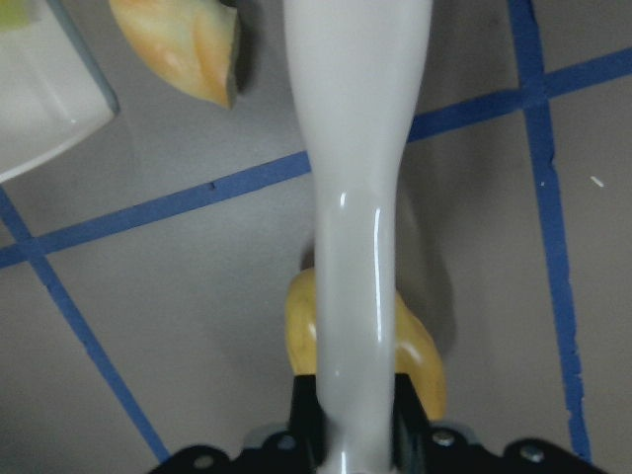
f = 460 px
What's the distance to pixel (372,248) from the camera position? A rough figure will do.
13 cm
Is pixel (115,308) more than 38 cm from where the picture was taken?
Nope
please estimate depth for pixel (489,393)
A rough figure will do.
24 cm
